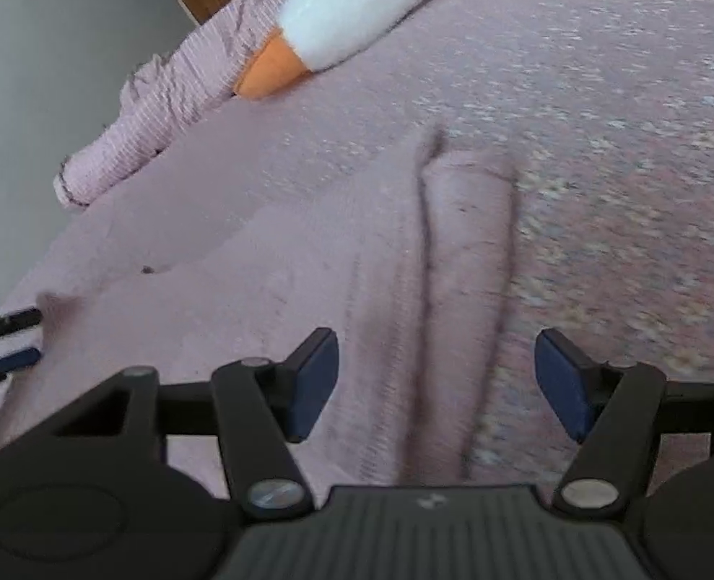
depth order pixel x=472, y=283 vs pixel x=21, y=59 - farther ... pixel x=21, y=59
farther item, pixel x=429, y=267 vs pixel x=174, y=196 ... pixel x=174, y=196
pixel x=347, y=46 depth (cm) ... 62.4
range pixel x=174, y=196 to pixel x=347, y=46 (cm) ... 29.2
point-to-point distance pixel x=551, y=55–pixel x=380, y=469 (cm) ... 28.4
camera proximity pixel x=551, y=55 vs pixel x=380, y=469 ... pixel x=380, y=469
